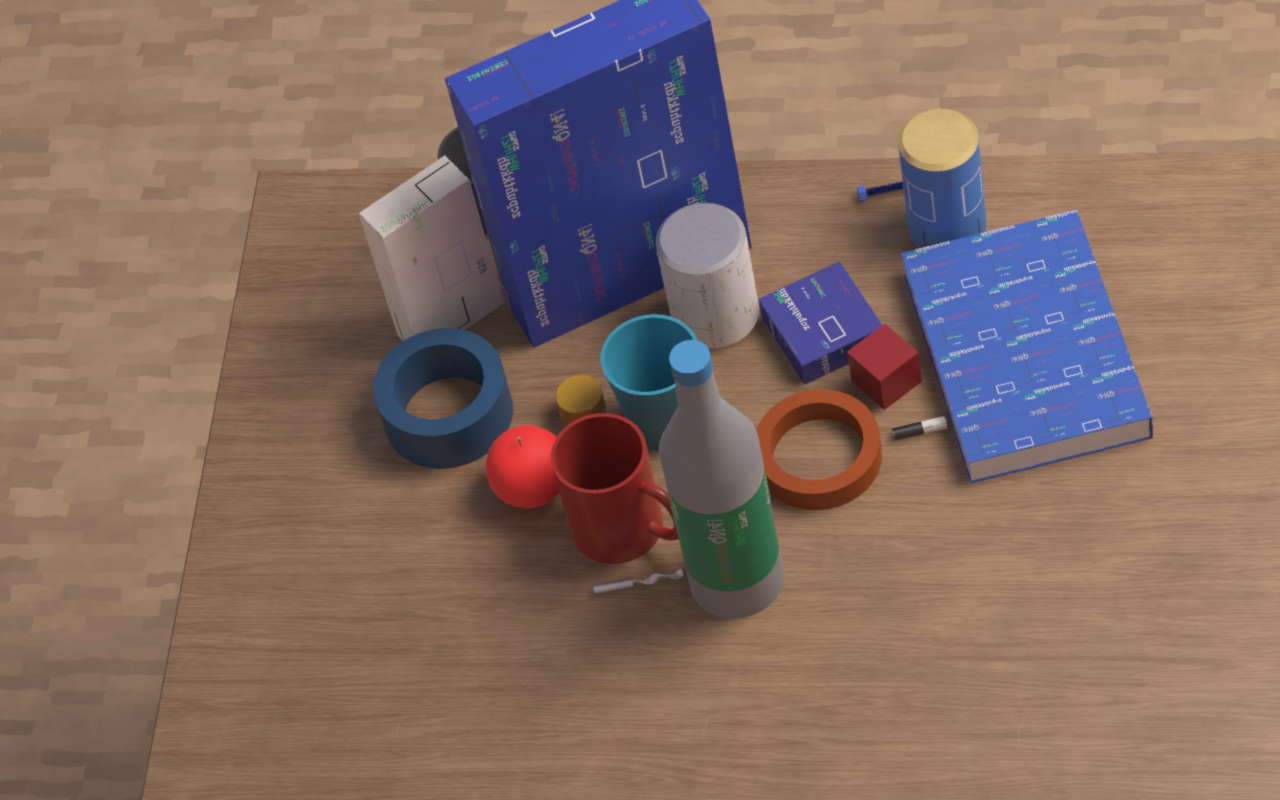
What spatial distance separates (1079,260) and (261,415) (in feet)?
2.28

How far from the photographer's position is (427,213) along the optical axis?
2.91 m

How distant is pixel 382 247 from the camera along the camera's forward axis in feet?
9.54

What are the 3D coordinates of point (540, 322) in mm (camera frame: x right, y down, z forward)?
(-83, -65, 2994)

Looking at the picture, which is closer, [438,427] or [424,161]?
[438,427]

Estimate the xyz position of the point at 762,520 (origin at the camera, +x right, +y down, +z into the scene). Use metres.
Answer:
(0.094, 0.093, 2.751)

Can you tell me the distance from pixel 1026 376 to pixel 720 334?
260 mm

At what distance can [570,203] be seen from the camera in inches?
114.11

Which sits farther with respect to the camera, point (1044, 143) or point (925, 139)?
point (1044, 143)

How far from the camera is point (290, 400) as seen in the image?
301.9cm

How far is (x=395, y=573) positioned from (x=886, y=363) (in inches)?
17.06

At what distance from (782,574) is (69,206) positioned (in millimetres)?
1596

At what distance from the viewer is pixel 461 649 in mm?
2851

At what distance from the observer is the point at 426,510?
2935mm

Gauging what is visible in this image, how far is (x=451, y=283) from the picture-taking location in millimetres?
2984

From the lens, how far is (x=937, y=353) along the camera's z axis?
2.92m

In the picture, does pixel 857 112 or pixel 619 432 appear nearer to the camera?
pixel 619 432
